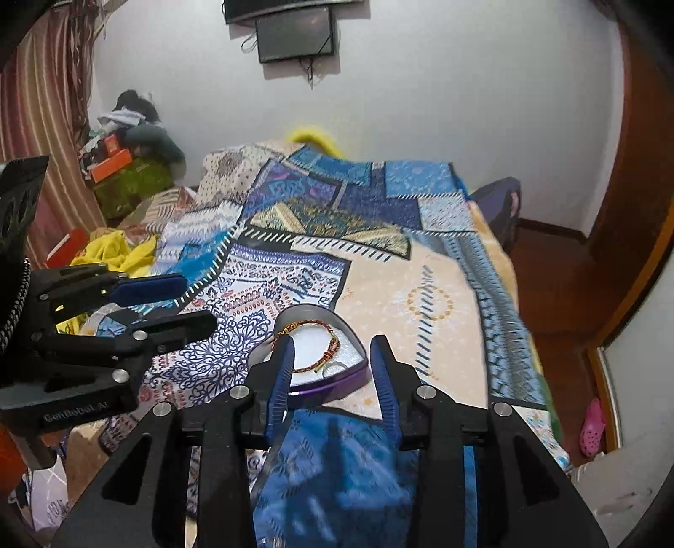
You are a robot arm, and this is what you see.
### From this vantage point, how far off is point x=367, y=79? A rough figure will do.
Roughly 1.03 m.

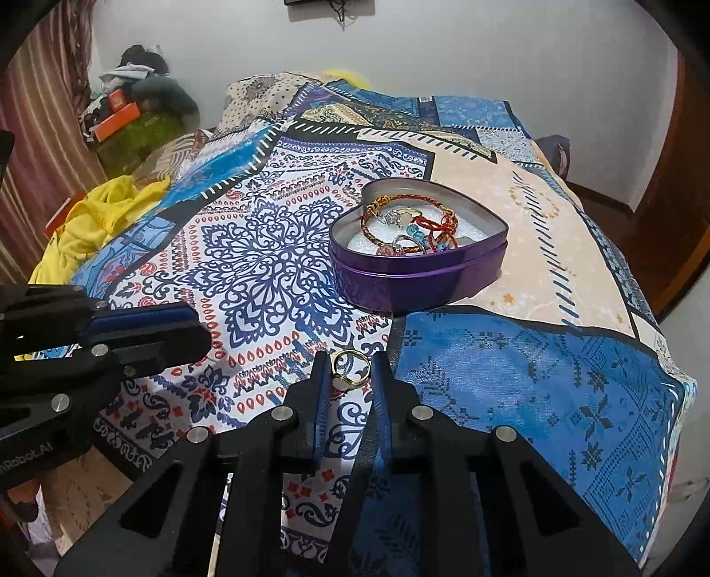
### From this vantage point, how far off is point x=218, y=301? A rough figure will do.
Roughly 0.14 m.

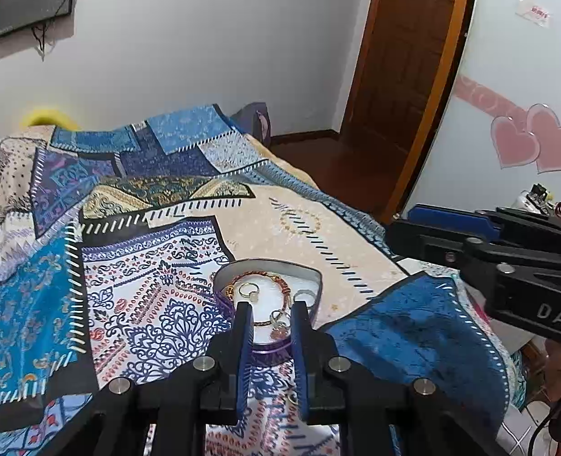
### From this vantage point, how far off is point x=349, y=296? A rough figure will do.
Roughly 0.28 m.

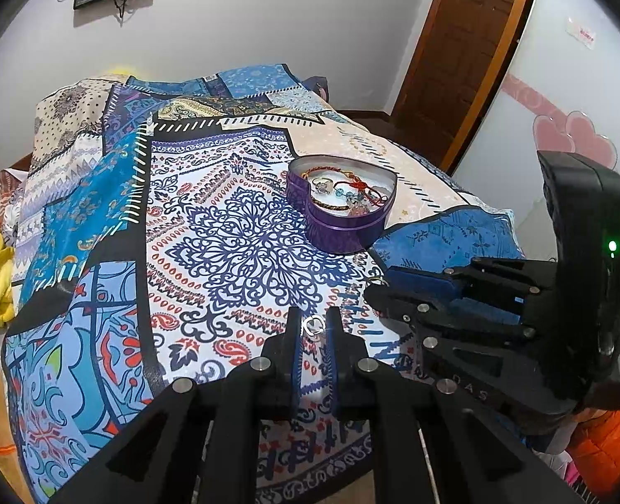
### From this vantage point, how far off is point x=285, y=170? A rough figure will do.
Roughly 0.26 m.

